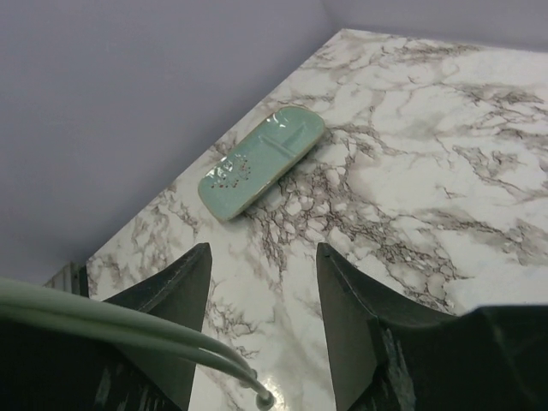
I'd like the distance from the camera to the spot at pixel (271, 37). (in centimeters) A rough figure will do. approx. 67 cm
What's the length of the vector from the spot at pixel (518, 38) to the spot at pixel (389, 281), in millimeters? approx. 363 mm
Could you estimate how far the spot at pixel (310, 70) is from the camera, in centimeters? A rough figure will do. approx. 66 cm
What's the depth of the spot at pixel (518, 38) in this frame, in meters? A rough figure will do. approx. 0.43 m
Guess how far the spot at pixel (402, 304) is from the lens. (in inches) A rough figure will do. approx. 3 in
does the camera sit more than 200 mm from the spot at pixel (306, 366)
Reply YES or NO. YES
